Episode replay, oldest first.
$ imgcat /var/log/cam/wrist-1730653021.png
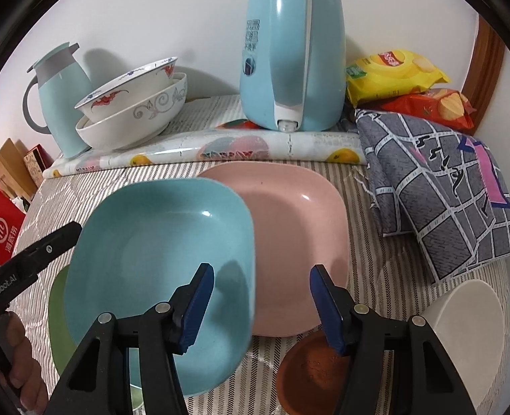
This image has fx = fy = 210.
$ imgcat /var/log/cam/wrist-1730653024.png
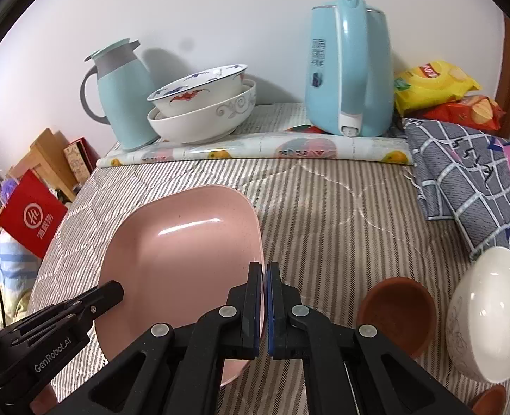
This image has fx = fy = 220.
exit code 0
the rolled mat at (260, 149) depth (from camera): 28 cm
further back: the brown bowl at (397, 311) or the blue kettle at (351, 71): the blue kettle
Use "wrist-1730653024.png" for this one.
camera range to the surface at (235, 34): 32 cm
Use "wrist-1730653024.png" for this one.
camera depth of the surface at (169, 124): 28 cm
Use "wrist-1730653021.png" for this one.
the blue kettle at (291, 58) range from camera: 13 cm
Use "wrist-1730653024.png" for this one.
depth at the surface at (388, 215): 21 cm
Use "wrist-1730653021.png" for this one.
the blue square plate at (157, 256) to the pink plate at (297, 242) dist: 12 cm
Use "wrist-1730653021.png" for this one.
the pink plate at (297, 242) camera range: 17 cm
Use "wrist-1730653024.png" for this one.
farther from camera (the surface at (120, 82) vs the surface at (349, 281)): the surface at (120, 82)
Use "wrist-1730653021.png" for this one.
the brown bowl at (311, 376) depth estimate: 11 cm
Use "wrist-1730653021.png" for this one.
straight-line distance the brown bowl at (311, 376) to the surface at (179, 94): 34 cm
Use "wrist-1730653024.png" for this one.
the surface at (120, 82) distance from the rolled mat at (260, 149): 31 cm
